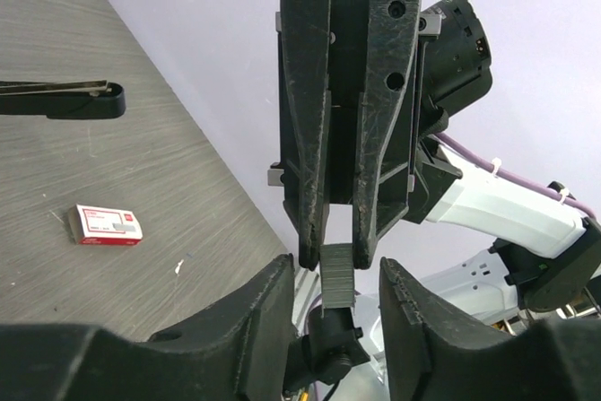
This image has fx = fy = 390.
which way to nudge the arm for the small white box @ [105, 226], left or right Left
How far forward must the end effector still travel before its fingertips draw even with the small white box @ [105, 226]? Approx. 17.0 cm
